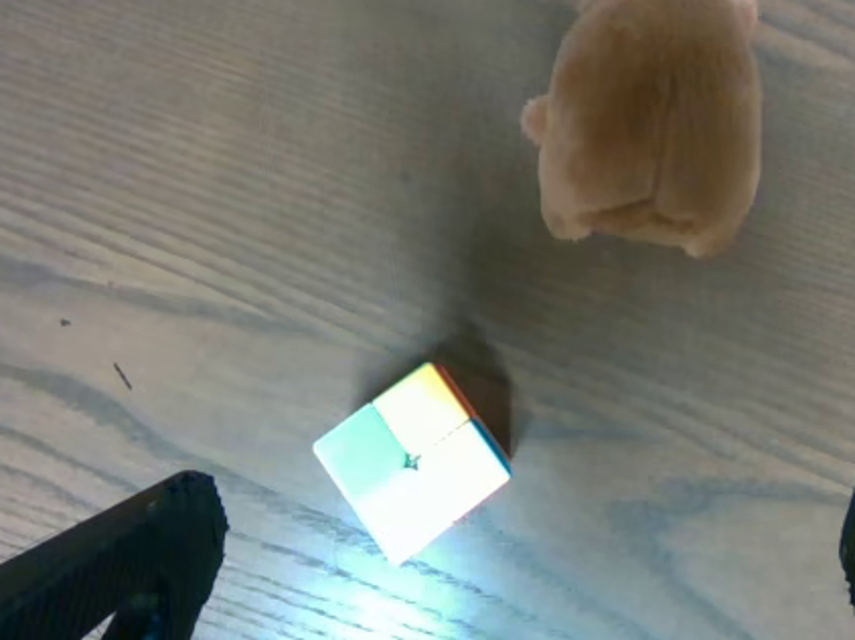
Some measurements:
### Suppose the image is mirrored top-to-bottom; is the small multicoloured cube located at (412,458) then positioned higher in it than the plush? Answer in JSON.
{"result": "yes"}

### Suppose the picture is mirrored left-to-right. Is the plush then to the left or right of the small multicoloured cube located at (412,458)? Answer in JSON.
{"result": "left"}

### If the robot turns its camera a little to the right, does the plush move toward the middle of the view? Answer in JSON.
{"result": "yes"}

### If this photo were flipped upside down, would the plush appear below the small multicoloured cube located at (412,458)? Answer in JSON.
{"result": "yes"}

